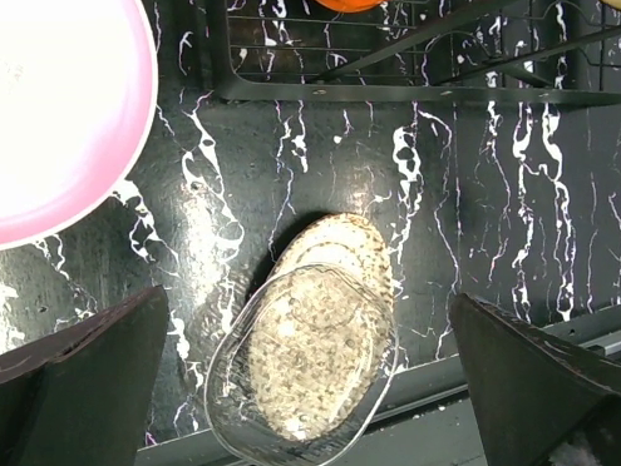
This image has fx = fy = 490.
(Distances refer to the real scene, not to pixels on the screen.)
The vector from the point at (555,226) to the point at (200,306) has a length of 349 mm.
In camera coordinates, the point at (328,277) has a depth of 357 mm.
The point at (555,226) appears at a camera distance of 473 mm.
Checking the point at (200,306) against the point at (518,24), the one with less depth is the point at (200,306).
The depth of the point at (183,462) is 345 mm.
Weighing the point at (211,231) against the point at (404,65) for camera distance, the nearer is the point at (211,231).
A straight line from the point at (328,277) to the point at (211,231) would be 90 mm long.
